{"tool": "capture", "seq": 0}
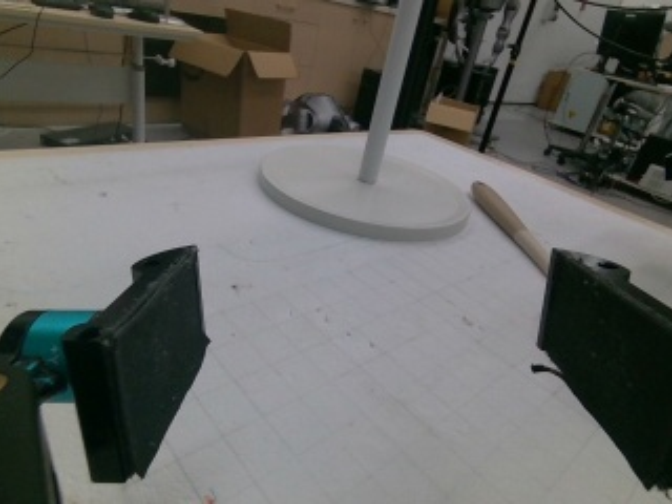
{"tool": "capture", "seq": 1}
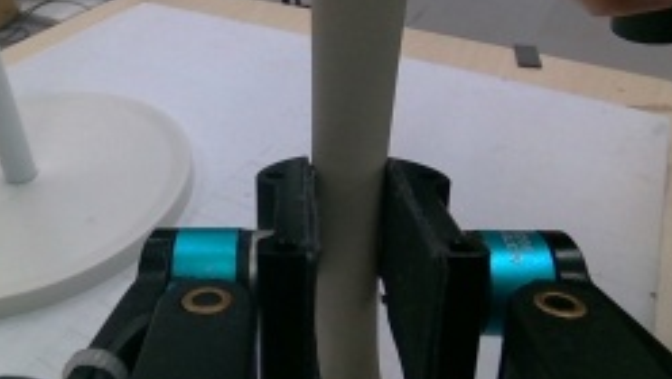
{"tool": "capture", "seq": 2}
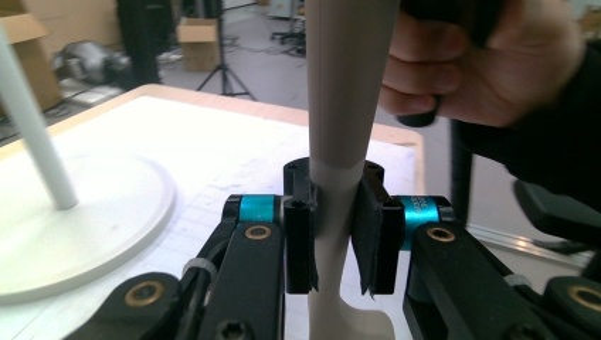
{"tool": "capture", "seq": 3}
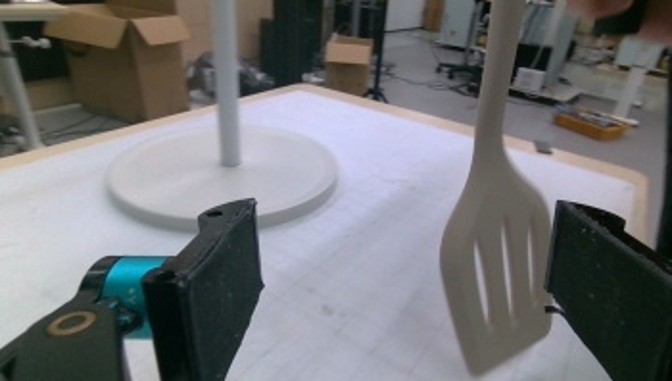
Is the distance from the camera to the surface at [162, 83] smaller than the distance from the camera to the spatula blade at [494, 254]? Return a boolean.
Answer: false
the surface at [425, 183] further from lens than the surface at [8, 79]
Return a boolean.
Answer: false
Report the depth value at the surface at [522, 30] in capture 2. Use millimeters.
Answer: approx. 129 mm
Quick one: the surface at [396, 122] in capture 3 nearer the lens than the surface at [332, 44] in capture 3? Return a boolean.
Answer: true
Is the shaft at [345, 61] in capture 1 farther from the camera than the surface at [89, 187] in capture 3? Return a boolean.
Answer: false
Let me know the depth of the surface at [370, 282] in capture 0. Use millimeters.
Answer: approx. 308 mm
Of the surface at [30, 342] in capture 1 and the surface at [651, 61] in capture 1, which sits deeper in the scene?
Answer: the surface at [651, 61] in capture 1
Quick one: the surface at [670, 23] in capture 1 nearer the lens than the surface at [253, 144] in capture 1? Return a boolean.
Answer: true
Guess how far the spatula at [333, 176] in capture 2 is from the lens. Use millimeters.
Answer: approx. 85 mm
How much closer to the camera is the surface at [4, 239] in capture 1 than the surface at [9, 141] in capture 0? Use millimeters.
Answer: 1703 mm
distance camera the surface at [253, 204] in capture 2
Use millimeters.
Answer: approx. 88 mm
